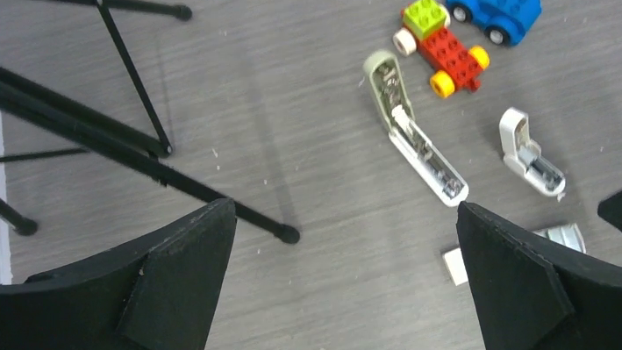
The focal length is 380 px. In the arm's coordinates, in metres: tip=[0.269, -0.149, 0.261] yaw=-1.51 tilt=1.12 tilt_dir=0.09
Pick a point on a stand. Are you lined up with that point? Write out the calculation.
Stand: at (22, 97)
Where the gripper would land if it went straight down: (360, 235)
Gap right in the picture ≈ -0.171 m
Gap up in the picture ≈ 0.060 m
Picture right, in the arm's axes = (cos(yaw), sin(yaw)) = (cos(-1.51), sin(-1.51)) = (0.061, -0.998)
Picture up, in the arm's axes = (-sin(yaw), cos(yaw)) = (0.998, 0.061)
Move = gap right * picture right + gap up * picture up = -0.171 * (0.061, -0.998) + 0.060 * (0.998, 0.061) = (0.049, 0.174) m
Target = tip + move = (0.269, -0.149) + (0.049, 0.174) = (0.318, 0.025) m
Distance to move = sqrt(0.049^2 + 0.174^2) = 0.181 m
Lined up (within 0.02 m)? 0.181 >= 0.02, so no
